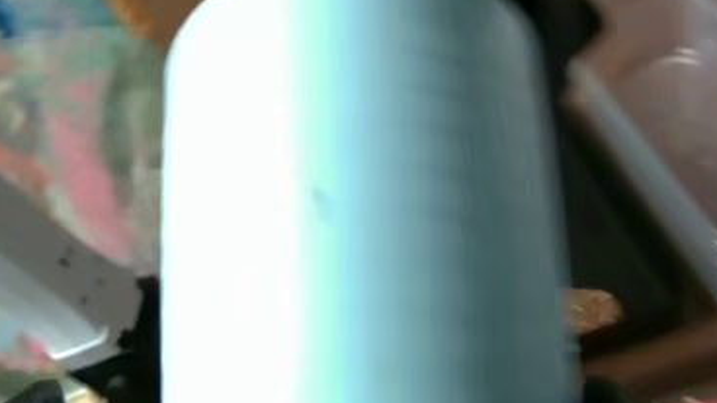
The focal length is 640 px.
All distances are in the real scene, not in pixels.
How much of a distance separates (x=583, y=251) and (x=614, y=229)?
30 millimetres

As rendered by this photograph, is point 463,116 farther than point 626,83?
No

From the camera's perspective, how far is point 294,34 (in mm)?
94

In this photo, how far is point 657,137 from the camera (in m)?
0.559

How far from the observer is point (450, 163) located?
8.7cm

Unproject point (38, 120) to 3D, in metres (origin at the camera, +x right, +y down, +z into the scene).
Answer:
(-0.469, -0.119, 0.904)

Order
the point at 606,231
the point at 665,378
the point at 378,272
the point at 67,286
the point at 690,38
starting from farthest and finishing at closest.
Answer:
the point at 690,38 → the point at 606,231 → the point at 665,378 → the point at 67,286 → the point at 378,272

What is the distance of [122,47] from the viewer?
0.913 metres

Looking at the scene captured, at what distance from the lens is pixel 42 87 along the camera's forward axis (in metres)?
0.899

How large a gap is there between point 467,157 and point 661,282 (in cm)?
43.1

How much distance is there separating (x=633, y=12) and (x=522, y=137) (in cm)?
57.4

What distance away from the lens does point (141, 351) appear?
428mm

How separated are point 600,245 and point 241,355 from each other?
1.553 ft

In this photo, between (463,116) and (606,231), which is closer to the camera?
(463,116)

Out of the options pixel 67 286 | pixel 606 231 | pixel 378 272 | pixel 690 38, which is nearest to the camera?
pixel 378 272

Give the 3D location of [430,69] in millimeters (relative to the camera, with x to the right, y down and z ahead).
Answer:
(10, -19, 91)

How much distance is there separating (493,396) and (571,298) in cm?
41.3

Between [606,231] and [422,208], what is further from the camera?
[606,231]

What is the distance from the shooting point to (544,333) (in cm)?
8.6

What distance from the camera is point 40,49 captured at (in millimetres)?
890

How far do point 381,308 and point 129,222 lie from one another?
0.934 metres

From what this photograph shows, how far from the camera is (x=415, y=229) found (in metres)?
0.082

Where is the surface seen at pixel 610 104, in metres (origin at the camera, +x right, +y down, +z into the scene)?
(0.185, -0.071, 0.476)
